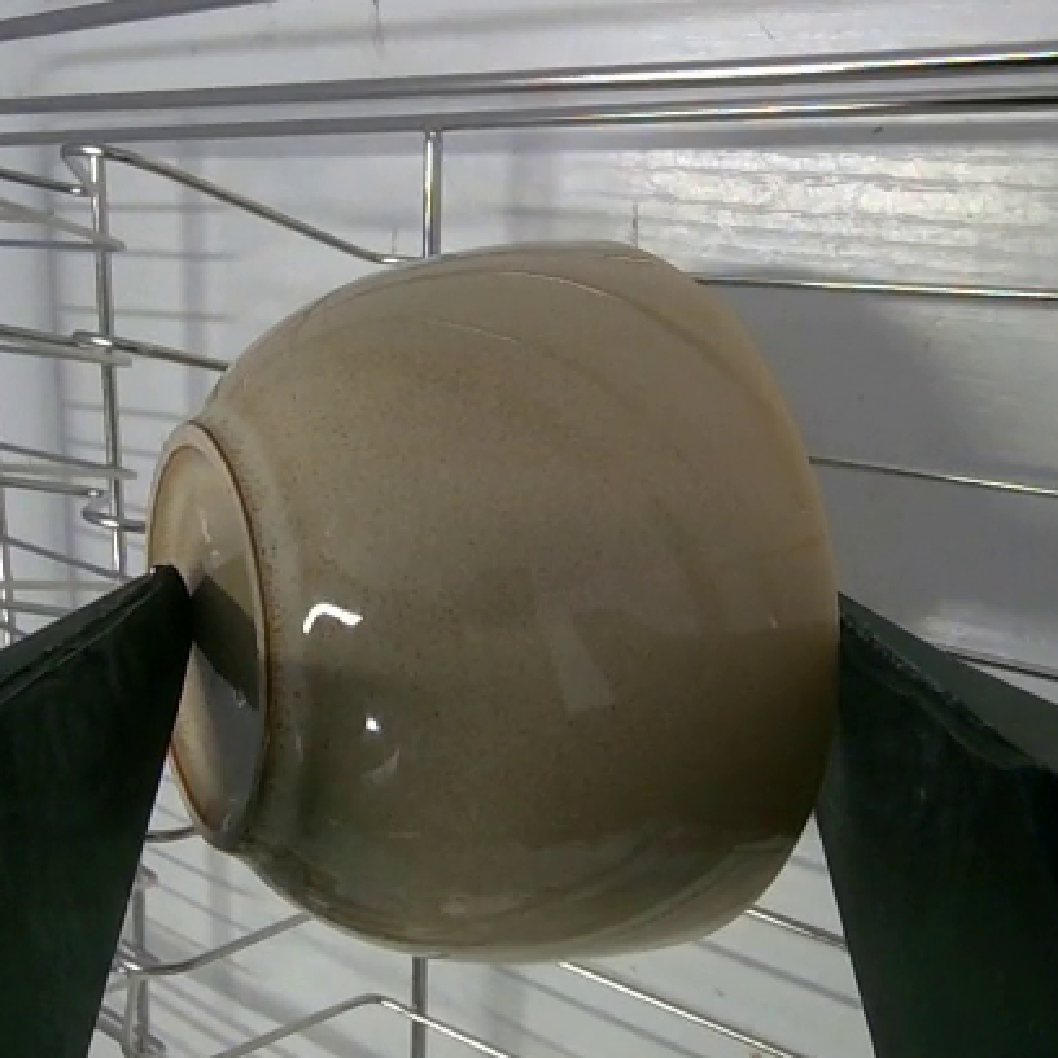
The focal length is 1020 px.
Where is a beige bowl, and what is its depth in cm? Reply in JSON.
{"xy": [488, 517], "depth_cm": 11.5}
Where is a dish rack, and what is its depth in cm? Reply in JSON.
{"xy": [40, 180], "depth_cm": 30.7}
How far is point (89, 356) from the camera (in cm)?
31.0
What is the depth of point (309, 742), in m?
0.117
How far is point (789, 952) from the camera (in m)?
0.223
